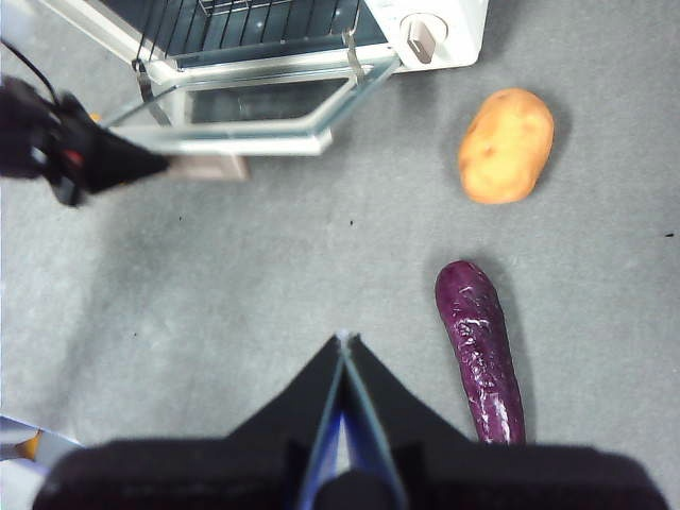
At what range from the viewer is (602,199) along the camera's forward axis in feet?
1.186

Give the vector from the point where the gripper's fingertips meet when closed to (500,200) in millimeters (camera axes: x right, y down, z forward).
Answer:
(115, -66, 229)

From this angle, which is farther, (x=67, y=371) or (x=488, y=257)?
(x=67, y=371)

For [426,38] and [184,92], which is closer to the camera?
[426,38]

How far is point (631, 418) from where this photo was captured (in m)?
0.320

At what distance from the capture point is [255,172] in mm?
515

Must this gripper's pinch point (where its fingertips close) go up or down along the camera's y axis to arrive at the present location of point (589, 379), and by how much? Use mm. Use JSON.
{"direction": "down", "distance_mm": 62}

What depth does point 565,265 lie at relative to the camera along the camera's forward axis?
0.361 meters

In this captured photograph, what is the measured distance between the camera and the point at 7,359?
611 millimetres

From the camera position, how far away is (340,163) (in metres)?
0.471

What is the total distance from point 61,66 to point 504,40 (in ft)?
2.169

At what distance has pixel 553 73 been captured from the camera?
403 mm

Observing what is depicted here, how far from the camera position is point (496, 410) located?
32.5cm

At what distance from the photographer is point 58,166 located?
36.3 cm

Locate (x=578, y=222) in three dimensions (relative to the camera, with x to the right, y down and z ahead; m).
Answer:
(0.174, -0.023, 0.365)

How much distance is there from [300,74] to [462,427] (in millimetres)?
349

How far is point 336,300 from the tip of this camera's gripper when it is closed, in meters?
0.302

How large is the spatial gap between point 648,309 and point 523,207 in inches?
4.50

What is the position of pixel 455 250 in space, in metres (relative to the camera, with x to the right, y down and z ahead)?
(0.089, -0.003, 0.400)

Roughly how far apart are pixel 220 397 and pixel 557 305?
313 mm

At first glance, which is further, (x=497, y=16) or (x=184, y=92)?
(x=184, y=92)

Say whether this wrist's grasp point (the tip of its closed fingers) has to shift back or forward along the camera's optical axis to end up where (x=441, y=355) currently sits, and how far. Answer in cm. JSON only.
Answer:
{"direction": "forward", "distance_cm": 25.0}

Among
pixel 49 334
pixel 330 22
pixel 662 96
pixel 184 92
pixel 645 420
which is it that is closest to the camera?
pixel 645 420

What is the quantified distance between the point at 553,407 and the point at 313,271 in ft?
0.752

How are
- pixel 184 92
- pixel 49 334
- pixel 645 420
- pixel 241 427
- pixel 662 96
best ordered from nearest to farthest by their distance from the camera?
pixel 241 427 → pixel 645 420 → pixel 662 96 → pixel 184 92 → pixel 49 334

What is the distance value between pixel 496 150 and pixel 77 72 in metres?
0.654

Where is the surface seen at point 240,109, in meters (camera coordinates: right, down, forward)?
(-0.121, -0.162, 0.540)
